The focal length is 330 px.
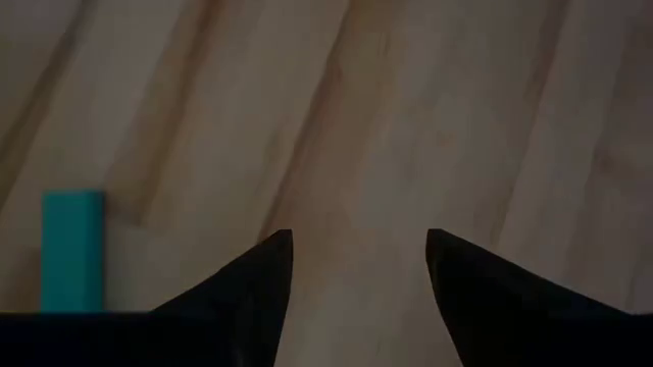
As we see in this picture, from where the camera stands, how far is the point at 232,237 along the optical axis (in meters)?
0.192

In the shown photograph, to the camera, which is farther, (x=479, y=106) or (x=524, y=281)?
(x=479, y=106)

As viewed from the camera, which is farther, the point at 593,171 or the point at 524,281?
the point at 593,171

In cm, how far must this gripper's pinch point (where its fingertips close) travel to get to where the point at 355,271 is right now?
9.5

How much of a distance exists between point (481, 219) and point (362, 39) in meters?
0.137

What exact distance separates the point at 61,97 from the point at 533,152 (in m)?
0.291

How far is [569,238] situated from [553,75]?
0.110m

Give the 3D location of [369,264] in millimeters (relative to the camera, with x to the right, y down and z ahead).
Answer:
(25, 47, 200)

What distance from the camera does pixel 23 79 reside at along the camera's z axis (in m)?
0.186

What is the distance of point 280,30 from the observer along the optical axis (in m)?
0.203

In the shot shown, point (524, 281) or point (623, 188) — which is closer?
point (524, 281)

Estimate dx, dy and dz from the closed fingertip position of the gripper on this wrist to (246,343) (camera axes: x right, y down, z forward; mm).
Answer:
(-27, 13, -43)

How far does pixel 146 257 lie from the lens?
7.34 inches

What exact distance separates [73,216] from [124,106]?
0.067 m

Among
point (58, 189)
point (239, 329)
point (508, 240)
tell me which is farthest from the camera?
point (508, 240)

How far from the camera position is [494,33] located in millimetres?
219

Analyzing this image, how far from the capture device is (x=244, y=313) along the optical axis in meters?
0.064

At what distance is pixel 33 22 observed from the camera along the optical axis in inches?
7.41

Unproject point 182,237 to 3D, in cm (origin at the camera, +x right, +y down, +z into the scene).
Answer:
(-8.4, 2.9, 18.9)

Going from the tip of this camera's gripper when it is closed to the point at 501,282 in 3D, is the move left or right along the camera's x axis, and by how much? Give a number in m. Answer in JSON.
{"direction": "right", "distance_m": 0.025}

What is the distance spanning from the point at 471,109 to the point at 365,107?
2.77 inches

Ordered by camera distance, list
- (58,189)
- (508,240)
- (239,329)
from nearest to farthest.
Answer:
(239,329)
(58,189)
(508,240)

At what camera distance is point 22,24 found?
0.188 metres

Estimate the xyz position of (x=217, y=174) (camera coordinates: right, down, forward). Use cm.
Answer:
(-6.5, -0.7, 19.4)

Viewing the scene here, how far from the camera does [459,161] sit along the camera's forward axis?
0.211 m

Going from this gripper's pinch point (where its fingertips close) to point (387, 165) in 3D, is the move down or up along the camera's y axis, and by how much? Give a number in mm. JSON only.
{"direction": "up", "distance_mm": 32}

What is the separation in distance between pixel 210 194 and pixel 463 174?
15.6cm
